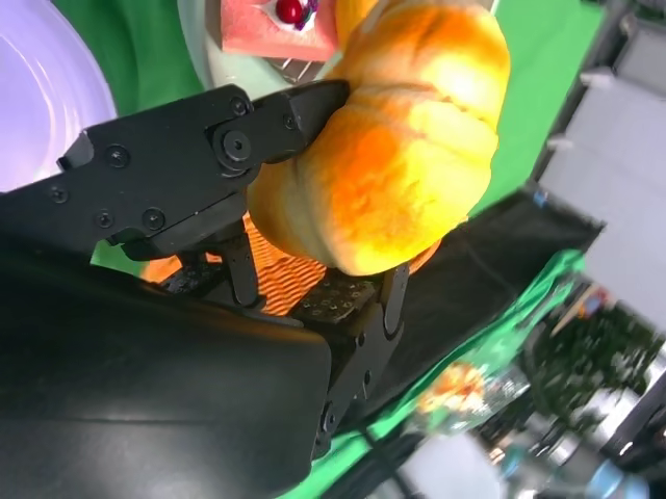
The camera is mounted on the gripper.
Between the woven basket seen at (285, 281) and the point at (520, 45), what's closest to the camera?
The woven basket seen at (285, 281)
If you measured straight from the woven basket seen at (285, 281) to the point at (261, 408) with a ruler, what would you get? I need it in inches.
Approx. 13.5 in
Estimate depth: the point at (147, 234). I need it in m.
Approx. 0.069 m
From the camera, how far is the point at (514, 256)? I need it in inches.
Approx. 40.7 in
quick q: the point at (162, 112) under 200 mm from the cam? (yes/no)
Yes
